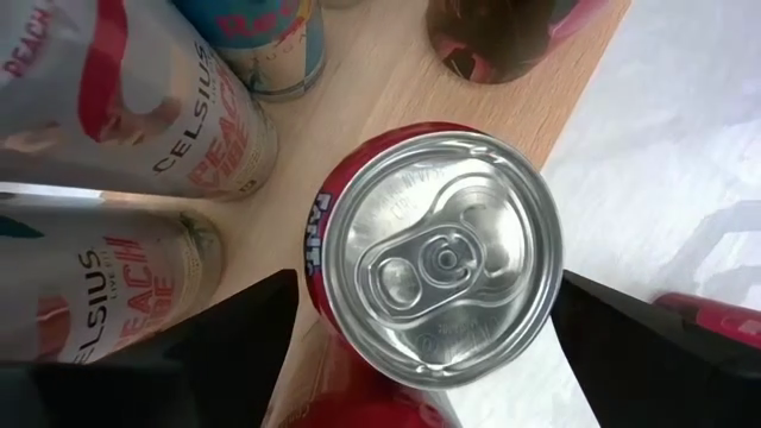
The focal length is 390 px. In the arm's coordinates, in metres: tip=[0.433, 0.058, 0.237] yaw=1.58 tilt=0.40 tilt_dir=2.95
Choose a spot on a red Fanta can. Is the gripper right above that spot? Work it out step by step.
Red Fanta can: pixel (440, 255)
Spot straight below the gripper: (419, 284)
Gap right in the image ≈ -0.001 m
Gap up in the image ≈ 0.011 m
Image right, in the arm's axes = (cos(yaw), sin(yaw)) = (cos(1.58), sin(1.58)) = (-0.009, 1.000)
Image up, in the arm's axes = (-sin(yaw), cos(yaw)) = (-1.000, -0.009)
Move = gap right · image right + gap up · image up = -0.001 · (-0.009, 1.000) + 0.011 · (-1.000, -0.009) = (-0.011, -0.001) m
Goal = tip + move = (0.433, 0.058) + (-0.011, -0.001) = (0.422, 0.057) m
Length of the move = √((-0.011)² + (-0.001)²) = 0.011 m
Lined up (within 0.02 m)? 0.011 < 0.02, so yes
